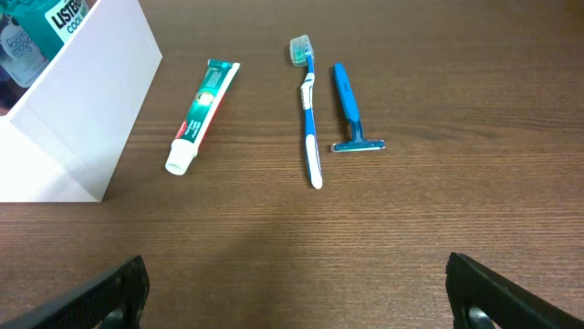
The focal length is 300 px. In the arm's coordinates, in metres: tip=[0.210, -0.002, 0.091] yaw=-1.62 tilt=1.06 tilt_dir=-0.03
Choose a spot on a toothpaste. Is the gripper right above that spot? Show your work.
Toothpaste: at (203, 109)
Going straight down, the gripper lands at: (295, 323)
Error right in the picture: about -0.083 m
Error up in the picture: about 0.170 m
Picture right, in the arm's axes = (cos(yaw), sin(yaw)) = (cos(-1.62), sin(-1.62)) = (-0.049, -0.999)
Picture up, in the arm's axes = (-sin(yaw), cos(yaw)) = (0.999, -0.049)
Move = error right * picture right + error up * picture up = -0.083 * (-0.049, -0.999) + 0.170 * (0.999, -0.049) = (0.174, 0.075) m
New position = tip + move = (0.210, -0.002) + (0.174, 0.075) = (0.384, 0.073) m
Length of the move = sqrt(0.174^2 + 0.075^2) = 0.189 m
Lined up (within 0.02 m)? 0.189 >= 0.02, so no
